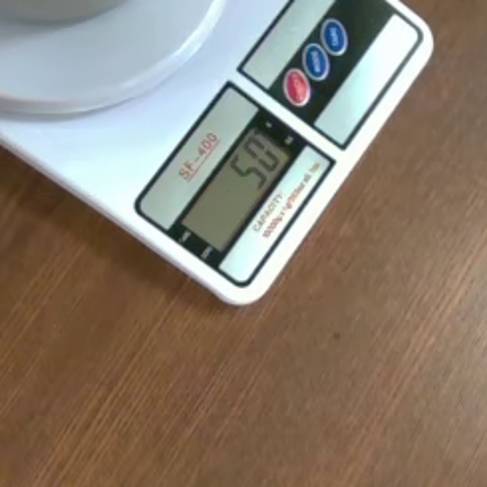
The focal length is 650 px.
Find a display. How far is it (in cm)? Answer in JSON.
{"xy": [259, 160], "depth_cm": 26.5}
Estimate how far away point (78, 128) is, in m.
0.257
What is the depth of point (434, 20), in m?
0.301
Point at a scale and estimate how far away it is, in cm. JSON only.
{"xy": [197, 106], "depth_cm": 26.3}
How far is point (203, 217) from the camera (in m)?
0.259
